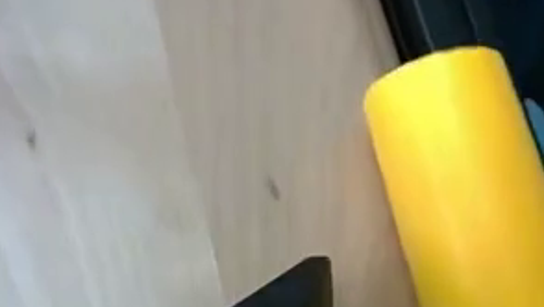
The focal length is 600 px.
How far is the spot at (272,93) from where the picture was taken (centimeters)? Just the number. Answer: 13.3
depth of the spot at (247,39)
Answer in centimeters. Just the number. Answer: 13.6
How far is the spot at (4,49) from where the picture was taken (centimeters)? Just the number. Answer: 12.9
Distance of the spot at (319,294) from the lens (centimeters)? Just the number. Answer: 9.3
In this picture, how far from the camera is the spot at (491,67) (centimeters)? Just the number. Answer: 10.8
For this image, determine the depth of the spot at (406,241). Answer in centimeters. Just the number. Answer: 11.1
What is the distance between the camera and the spot at (224,293) (centimeters)? Just the number. Answer: 11.8
